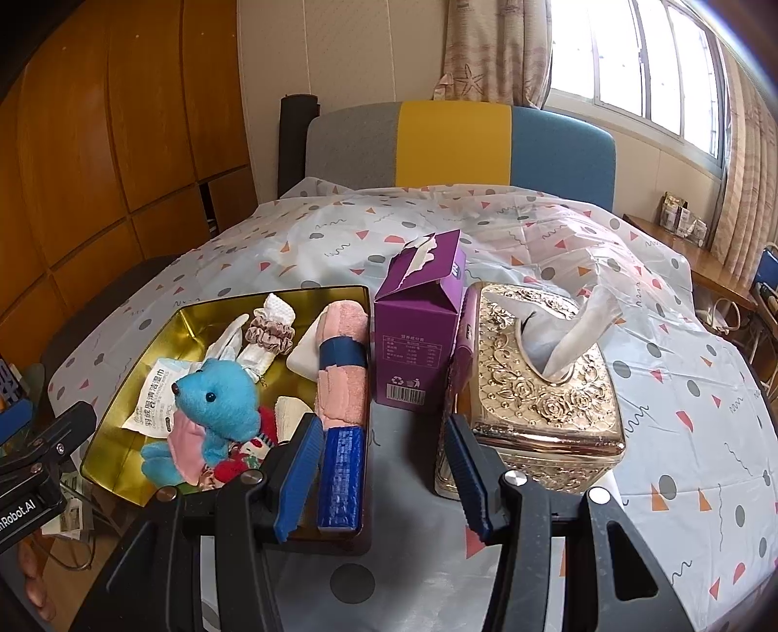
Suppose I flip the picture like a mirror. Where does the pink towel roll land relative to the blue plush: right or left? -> left
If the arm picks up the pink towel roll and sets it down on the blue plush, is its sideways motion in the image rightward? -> no
